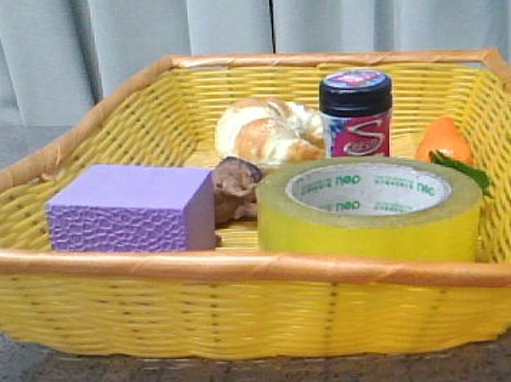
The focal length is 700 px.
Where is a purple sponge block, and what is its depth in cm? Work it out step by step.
Position in the image: (119, 208)
Opposite edges: (46, 208), (213, 208)
Span in pixels = 213 - 46 = 167 px
True span: about 7.8 cm
Depth = focal length * true span / span in pixels = 700 * 7.8 / 167 = 32.7 cm
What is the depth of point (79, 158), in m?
0.444
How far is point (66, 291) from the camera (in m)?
0.290
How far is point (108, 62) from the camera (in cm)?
74.1
